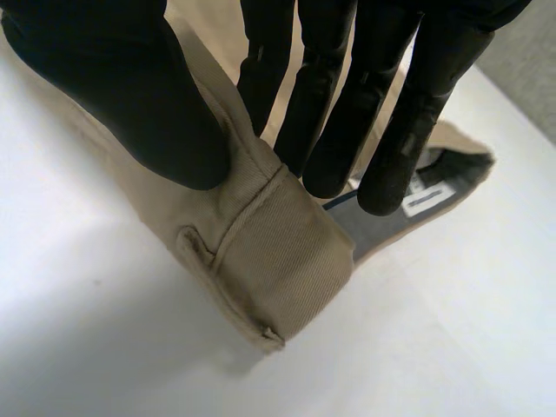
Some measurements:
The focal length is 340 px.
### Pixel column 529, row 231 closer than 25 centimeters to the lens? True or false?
False.

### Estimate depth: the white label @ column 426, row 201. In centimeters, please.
Estimated at 30.5 centimeters.

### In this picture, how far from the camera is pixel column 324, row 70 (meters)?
Its depth is about 0.133 meters.

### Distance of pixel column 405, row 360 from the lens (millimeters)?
It's 208 millimeters away.

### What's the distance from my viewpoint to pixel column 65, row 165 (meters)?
Around 0.186 meters.

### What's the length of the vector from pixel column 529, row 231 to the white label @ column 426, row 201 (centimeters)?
approx 16.2 centimeters

